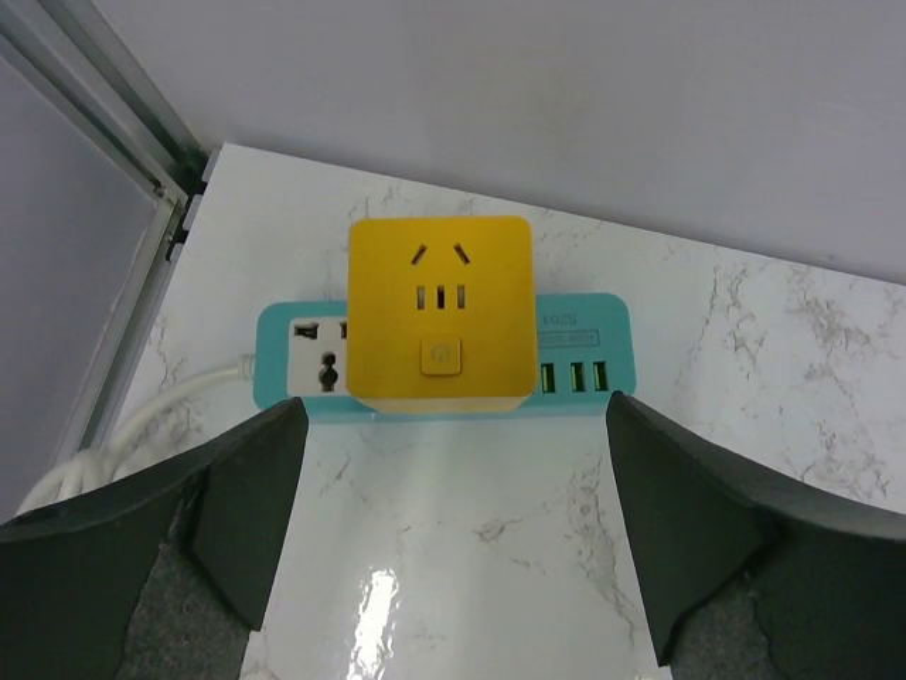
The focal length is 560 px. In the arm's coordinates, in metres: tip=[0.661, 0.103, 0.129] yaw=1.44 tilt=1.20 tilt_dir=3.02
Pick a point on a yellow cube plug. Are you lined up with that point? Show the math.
Yellow cube plug: at (442, 340)
Where the gripper would land if lowered vertically: (459, 457)
Offset right in the image ≈ -0.003 m
Offset up in the image ≈ 0.026 m
Image right, in the arm's axes = (cos(yaw), sin(yaw)) = (cos(1.44), sin(1.44)) = (0.130, 0.991)
Image up, in the arm's axes = (-sin(yaw), cos(yaw)) = (-0.991, 0.130)
Move = offset right × image right + offset up × image up = -0.003 × (0.130, 0.991) + 0.026 × (-0.991, 0.130) = (-0.026, 0.000) m
New position = tip + move = (0.661, 0.103) + (-0.026, 0.000) = (0.635, 0.103) m
Distance to move = √((-0.026)² + 0.000²) = 0.026 m
Lined up (within 0.02 m)? 0.026 ≥ 0.02, so no
